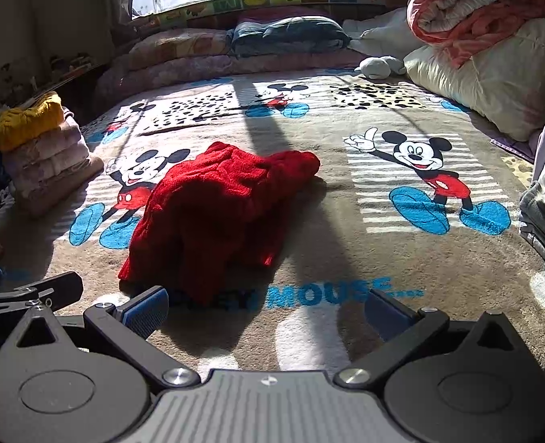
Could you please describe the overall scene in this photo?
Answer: A bed or similar flat surface is covered with a grey-brown blanket printed with cartoon mice, and a crumpled red cloth lies on it. Pillows and folded fabrics are piled around the edges. The dark jaws of a gripper, with blue pads, are visible at the bottom.
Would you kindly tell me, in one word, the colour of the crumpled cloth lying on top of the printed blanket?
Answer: Red
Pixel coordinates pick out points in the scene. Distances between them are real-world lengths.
Say how far the point at (454, 212) is from the point at (289, 48).
Answer: around 117.6 cm
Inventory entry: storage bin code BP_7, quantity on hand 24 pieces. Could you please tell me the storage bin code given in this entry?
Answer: It is BP_7.
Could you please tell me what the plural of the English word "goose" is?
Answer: The plural of "goose" is "geese".
How far are the cartoon-mouse blanket @ (410, 269) and the point at (139, 108) from each other?
Answer: around 118.4 cm
